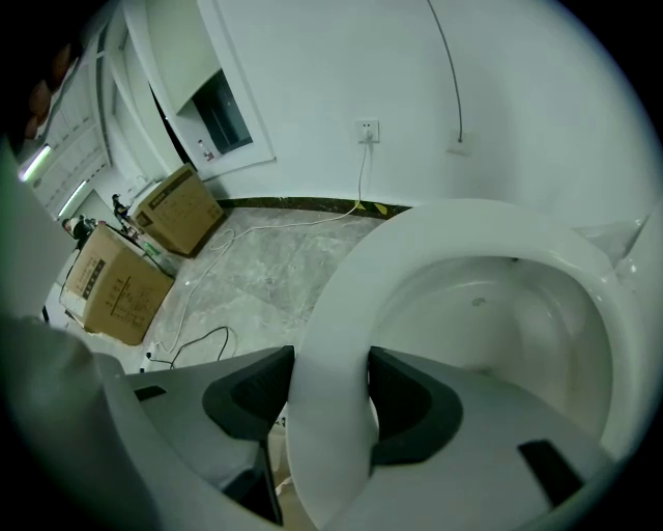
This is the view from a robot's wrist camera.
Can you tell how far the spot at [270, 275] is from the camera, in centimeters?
68.1 cm
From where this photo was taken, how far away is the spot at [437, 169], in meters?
0.473 m
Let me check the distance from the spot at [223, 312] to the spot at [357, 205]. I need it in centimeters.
82.5 cm
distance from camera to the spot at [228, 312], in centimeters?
60.8 cm
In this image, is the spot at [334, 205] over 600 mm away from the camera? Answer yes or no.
yes
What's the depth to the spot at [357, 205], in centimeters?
75.8 cm
